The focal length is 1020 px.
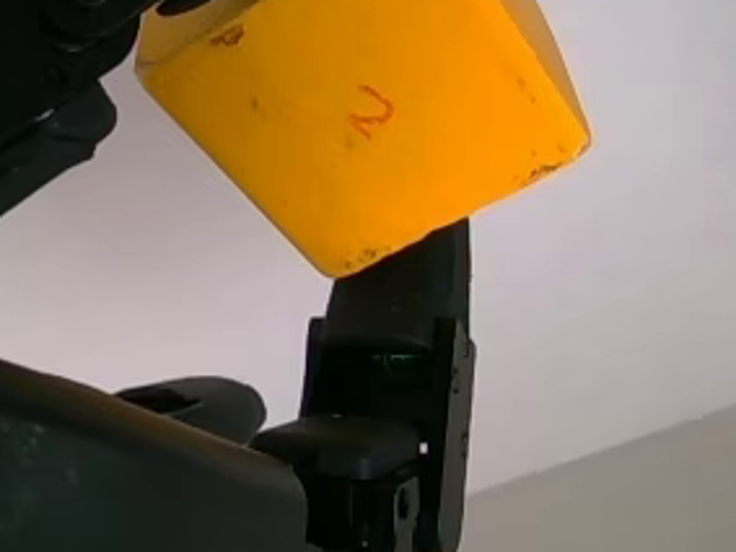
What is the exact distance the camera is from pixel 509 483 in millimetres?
737

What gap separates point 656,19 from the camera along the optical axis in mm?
398

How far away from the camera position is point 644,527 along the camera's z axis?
2.767ft

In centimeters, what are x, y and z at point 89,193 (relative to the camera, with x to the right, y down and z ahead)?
(-9.6, -2.9, 34.2)

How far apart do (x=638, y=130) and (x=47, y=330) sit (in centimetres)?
26.3

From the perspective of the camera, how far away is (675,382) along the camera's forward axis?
707 mm

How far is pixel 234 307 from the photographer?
0.430 meters

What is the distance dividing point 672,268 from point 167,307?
294 mm

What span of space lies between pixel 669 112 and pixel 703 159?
0.173 feet

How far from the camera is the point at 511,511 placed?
0.784m

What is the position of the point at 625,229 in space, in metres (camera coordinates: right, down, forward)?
(0.124, -0.024, 0.518)

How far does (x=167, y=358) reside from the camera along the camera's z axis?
1.442 feet

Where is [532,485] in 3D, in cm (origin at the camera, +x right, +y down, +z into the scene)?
(11.5, 15.0, 76.5)

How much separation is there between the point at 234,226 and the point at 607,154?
0.565ft

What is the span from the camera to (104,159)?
33.2 centimetres

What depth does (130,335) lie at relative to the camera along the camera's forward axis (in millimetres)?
415

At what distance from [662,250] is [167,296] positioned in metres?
0.275
